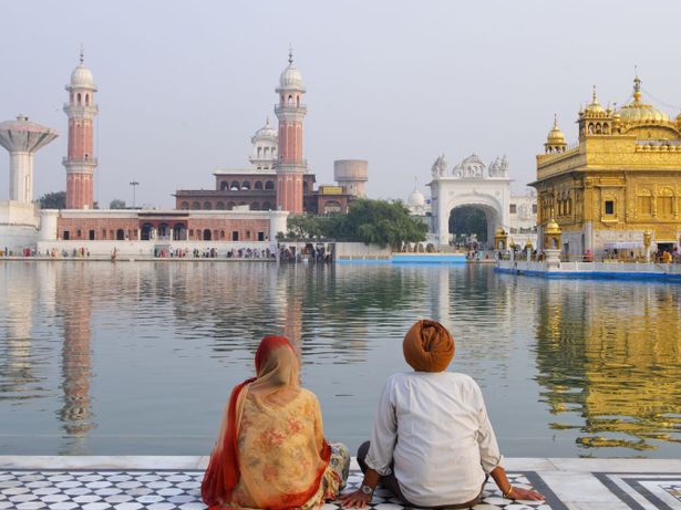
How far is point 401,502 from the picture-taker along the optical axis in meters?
4.44

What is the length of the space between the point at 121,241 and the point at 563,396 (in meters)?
62.2

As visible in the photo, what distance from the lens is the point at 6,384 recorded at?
28.0 ft

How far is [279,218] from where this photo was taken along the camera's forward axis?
69.2m

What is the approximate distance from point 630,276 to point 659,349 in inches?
924

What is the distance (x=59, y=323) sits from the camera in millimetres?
14421

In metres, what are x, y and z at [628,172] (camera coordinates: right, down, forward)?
(12.88, -3.71, 40.86)

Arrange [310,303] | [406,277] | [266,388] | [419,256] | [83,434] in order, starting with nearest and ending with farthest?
[266,388]
[83,434]
[310,303]
[406,277]
[419,256]

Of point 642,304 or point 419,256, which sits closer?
point 642,304

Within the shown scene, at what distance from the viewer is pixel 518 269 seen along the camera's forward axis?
3940 cm

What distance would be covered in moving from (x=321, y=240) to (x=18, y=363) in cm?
5465

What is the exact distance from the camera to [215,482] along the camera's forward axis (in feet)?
14.2

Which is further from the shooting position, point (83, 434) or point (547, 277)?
point (547, 277)

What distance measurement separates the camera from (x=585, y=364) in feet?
32.7

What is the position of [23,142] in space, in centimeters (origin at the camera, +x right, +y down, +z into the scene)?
(-2783, -992, 7926)

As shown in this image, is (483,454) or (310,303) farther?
(310,303)

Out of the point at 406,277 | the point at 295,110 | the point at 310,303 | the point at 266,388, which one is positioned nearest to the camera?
the point at 266,388

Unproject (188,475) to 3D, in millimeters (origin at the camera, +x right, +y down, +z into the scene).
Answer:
(-840, 1220, 4974)

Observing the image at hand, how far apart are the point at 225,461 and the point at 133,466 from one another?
108 cm

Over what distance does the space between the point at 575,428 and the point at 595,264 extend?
30194 millimetres

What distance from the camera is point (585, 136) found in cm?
4086

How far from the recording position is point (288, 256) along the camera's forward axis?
190 feet

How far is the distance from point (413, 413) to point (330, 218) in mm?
62189
